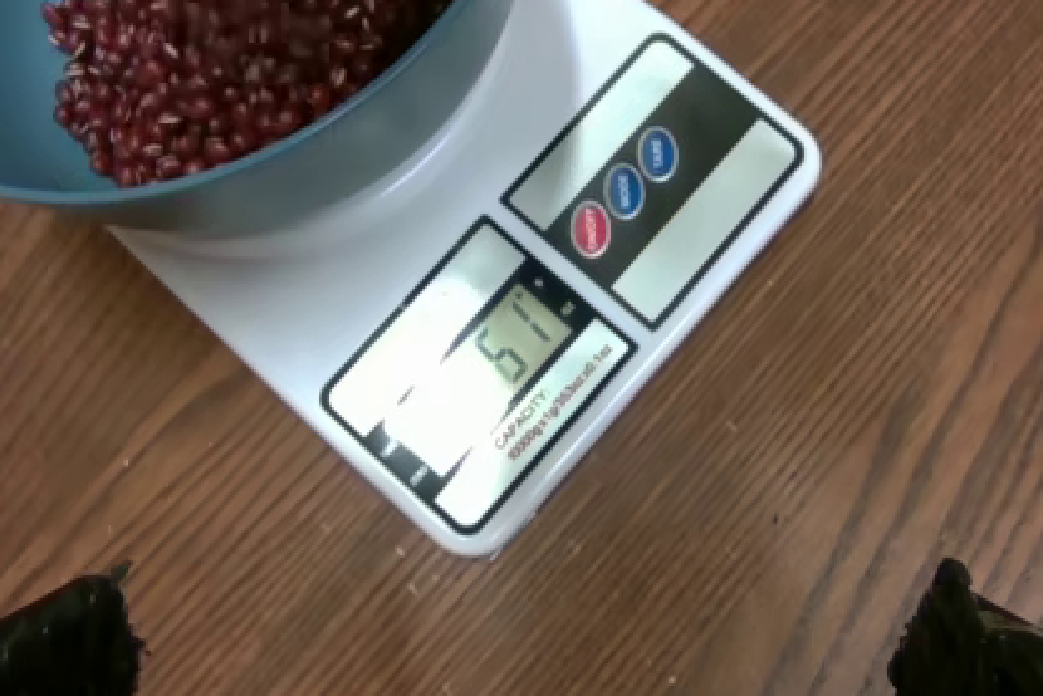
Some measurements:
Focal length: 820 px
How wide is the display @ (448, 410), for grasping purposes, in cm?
2.1 cm

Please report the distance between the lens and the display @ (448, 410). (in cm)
21.7 cm

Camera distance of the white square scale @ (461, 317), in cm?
22.1 cm

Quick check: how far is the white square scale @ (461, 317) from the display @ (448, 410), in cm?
2.5 cm

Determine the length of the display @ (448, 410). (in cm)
5.2 cm

